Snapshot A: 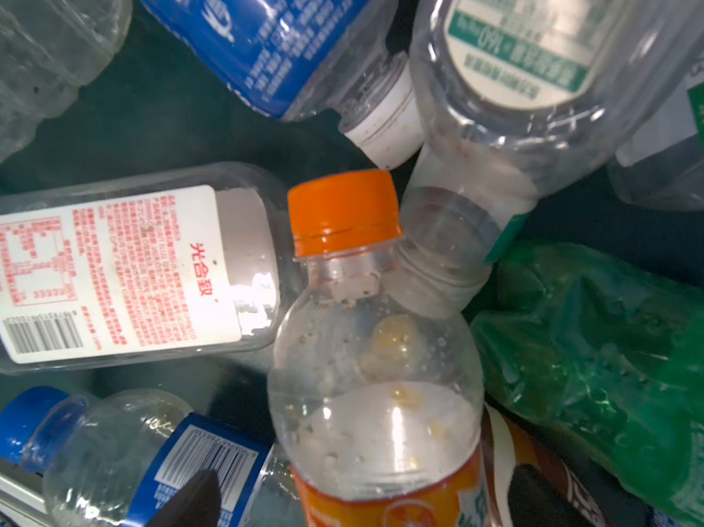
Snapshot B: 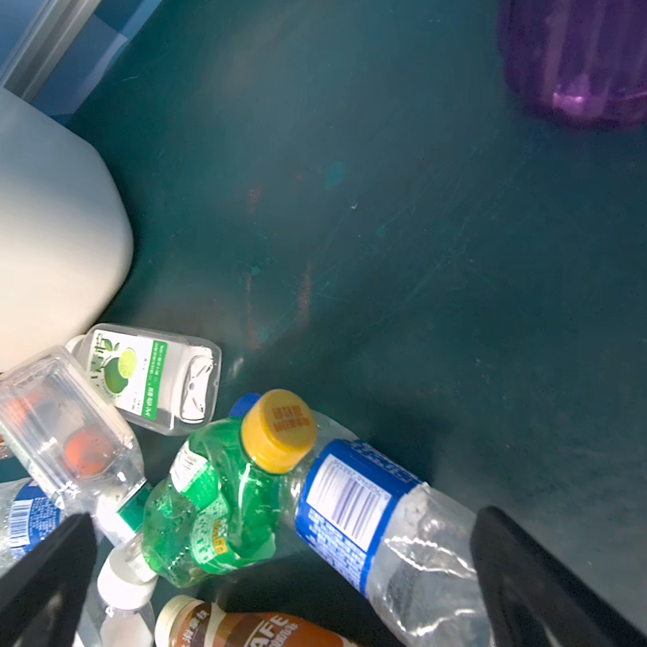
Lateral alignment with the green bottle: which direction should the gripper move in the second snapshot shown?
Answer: Left.
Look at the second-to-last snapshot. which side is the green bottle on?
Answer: Right.
